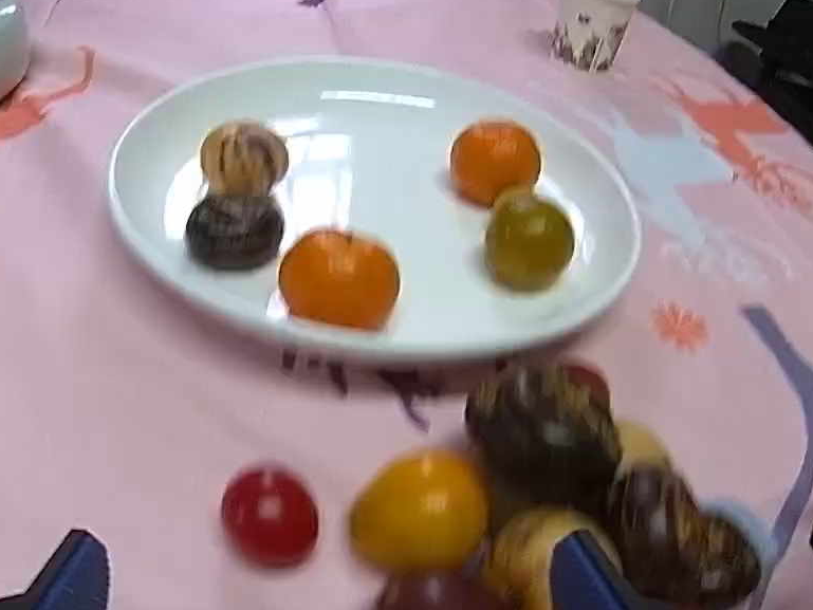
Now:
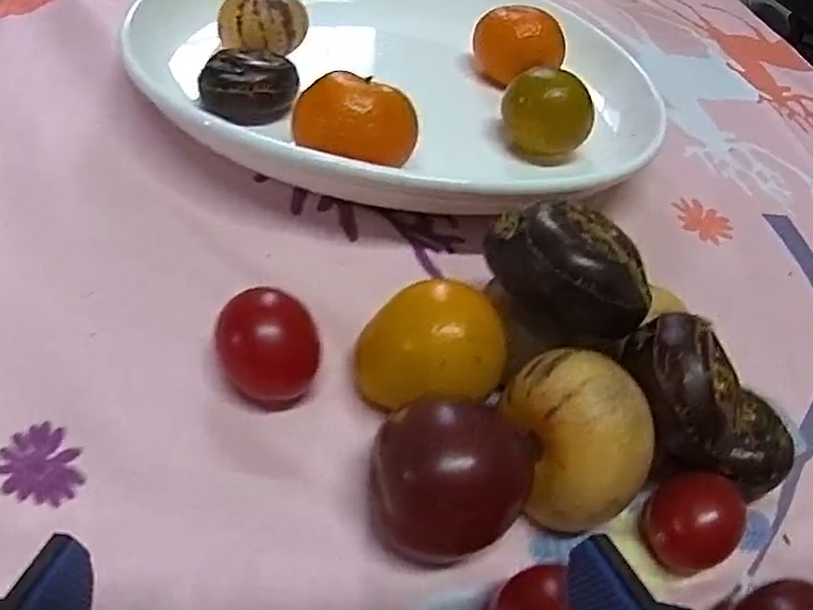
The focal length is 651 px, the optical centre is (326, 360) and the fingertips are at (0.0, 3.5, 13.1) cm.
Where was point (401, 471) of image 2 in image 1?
out of view
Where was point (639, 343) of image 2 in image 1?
[609, 501]
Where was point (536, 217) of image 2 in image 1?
[513, 391]
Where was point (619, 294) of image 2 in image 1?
[589, 463]
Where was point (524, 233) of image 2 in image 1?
[502, 410]
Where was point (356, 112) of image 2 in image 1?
[339, 276]
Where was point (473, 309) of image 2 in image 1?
[455, 480]
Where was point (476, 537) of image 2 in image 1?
out of view
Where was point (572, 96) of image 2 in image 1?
[550, 228]
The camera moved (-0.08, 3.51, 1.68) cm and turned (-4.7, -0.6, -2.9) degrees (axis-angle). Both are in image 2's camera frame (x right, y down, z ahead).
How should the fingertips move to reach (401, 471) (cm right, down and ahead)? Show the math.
Same point in image 1: out of view, so can't triangulate
Depth by eye ≈ 14.0 cm
Right of the camera = (x − centre x) × depth / focal length = (401 − 326) × 14.0 / 651 = 1.6 cm
Down from the camera = (y − centre y) × depth / focal length = (471 − 360) × 14.0 / 651 = 2.4 cm
From the fingertips = (right, down, depth) − fingertips = (1.6, 2.4, 14.0) − (0.0, 3.5, 13.1) = (1.6, -1.1, 0.9) cm
Between the fingers? maybe
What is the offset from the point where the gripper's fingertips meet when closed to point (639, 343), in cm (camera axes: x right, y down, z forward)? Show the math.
Same point in image 1: (609, 501)
Lens distortion: too large to triangulate
Depth by eye ≈ 15.9 cm
Right of the camera ≈ 8.3 cm
Down from the camera ≈ -0.5 cm
From the fingertips = (right, down, depth) − fingertips = (8.3, -0.5, 15.9) − (0.0, 3.5, 13.1) = (8.3, -4.0, 2.8) cm
Between the fingers? no
